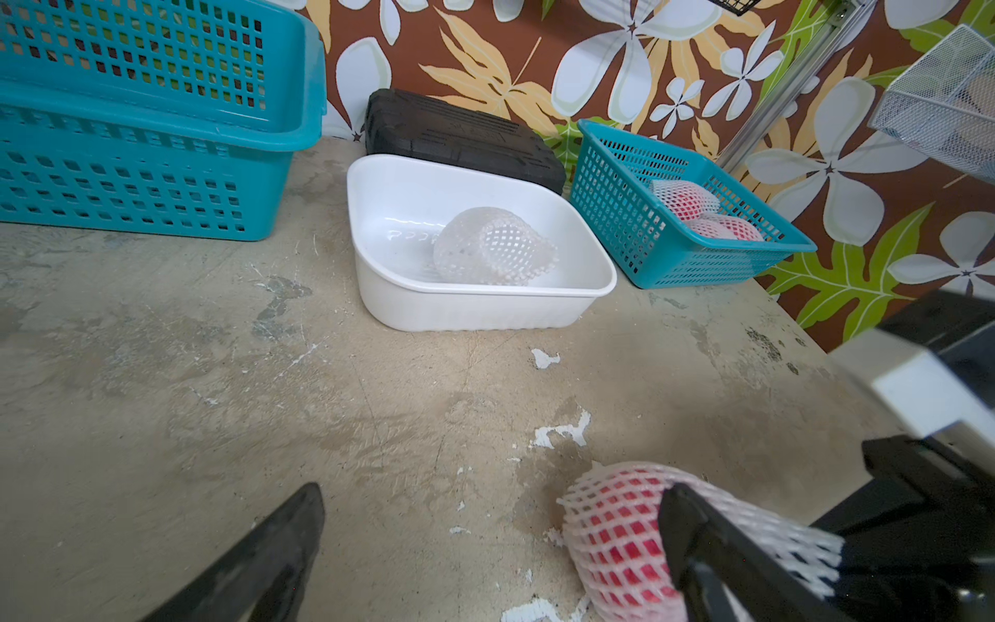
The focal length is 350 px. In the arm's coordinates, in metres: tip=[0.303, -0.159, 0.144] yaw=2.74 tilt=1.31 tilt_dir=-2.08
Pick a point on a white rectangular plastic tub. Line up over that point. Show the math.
White rectangular plastic tub: pixel (409, 195)
Spot straight below the gripper: (402, 601)
Error right in the image ≈ -0.057 m (as if seen from straight overhead; perspective puts the point's pixel right of the landing spot)
Error up in the image ≈ 0.294 m
Image right, in the arm's axes = (cos(yaw), sin(yaw)) = (cos(2.74), sin(2.74)) = (-0.920, 0.391)
Image up, in the arm's axes = (-sin(yaw), cos(yaw)) = (-0.391, -0.920)
Move = error right × image right + error up × image up = -0.057 × (-0.920, 0.391) + 0.294 × (-0.391, -0.920) = (-0.063, -0.293) m
Target = tip + move = (0.303, -0.159) + (-0.063, -0.293) = (0.240, -0.452) m
Length of the move = √((-0.063)² + (-0.293)²) = 0.300 m
Lined up already (within 0.02 m)? 0.300 ≥ 0.02, so no
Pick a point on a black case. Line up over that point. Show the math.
Black case: pixel (416, 126)
Spot straight below the gripper: (402, 601)
Error right in the image ≈ -0.071 m (as if seen from straight overhead; perspective puts the point's pixel right of the landing spot)
Error up in the image ≈ 0.369 m
Image right, in the arm's axes = (cos(yaw), sin(yaw)) = (cos(2.74), sin(2.74)) = (-0.920, 0.391)
Image up, in the arm's axes = (-sin(yaw), cos(yaw)) = (-0.391, -0.920)
Move = error right × image right + error up × image up = -0.071 × (-0.920, 0.391) + 0.369 × (-0.391, -0.920) = (-0.079, -0.367) m
Target = tip + move = (0.303, -0.159) + (-0.079, -0.367) = (0.224, -0.526) m
Length of the move = √((-0.079)² + (-0.367)²) = 0.375 m
Lined up already (within 0.02 m)? 0.375 ≥ 0.02, so no
